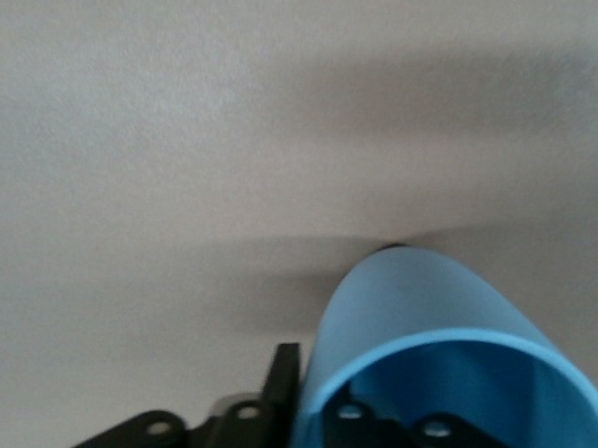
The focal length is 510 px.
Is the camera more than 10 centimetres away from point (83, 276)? yes
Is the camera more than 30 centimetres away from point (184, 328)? no
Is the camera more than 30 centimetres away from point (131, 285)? no
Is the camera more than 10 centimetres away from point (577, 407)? yes
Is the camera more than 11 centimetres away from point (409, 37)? yes
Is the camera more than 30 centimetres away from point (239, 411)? no
